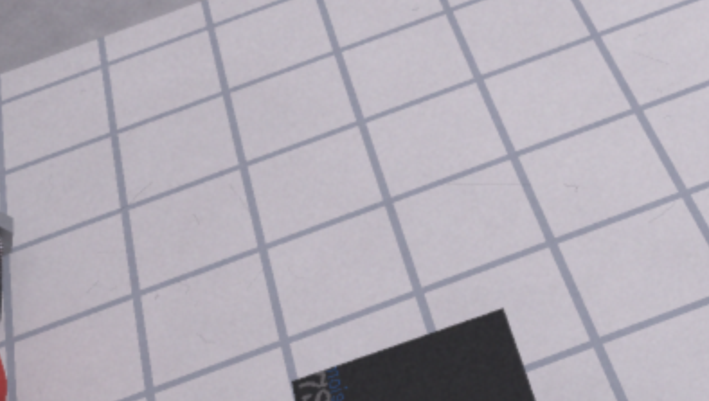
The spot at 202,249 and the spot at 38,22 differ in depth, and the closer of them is the spot at 202,249.
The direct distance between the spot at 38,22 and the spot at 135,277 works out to 1.980 m.
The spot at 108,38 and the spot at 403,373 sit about 0.345 m from each other.
